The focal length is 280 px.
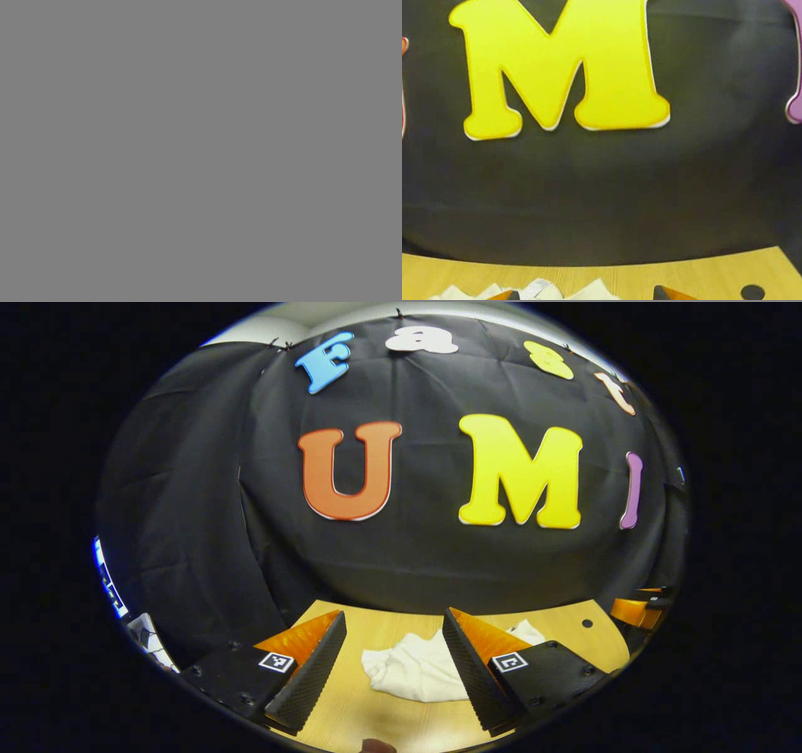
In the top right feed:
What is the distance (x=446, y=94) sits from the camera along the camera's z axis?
1.452ft

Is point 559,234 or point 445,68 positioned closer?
point 445,68

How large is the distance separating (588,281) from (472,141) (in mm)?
407

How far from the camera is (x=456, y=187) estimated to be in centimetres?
50.6

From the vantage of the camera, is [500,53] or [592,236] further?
[592,236]

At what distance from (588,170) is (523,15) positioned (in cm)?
33.5

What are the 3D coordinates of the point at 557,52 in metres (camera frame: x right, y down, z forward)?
(-0.069, -0.183, 0.412)

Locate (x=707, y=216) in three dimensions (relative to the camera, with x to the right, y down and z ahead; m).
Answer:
(0.220, 0.150, 0.512)

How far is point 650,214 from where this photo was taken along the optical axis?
1.678 ft

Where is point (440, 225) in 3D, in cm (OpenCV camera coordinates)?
(-39.1, 19.9, 54.5)

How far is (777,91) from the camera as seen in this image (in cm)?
42.1

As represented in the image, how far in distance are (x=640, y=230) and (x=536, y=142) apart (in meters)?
0.288

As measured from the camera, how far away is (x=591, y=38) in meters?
0.406

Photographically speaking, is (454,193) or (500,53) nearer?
(500,53)

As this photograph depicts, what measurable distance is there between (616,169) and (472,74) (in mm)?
327

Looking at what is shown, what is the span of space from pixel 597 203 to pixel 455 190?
306 millimetres

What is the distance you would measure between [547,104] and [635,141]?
164mm

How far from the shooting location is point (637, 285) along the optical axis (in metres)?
0.487

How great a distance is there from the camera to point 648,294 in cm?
45.4

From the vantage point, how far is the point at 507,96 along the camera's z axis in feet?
1.441

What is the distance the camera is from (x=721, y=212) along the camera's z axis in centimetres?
50.8
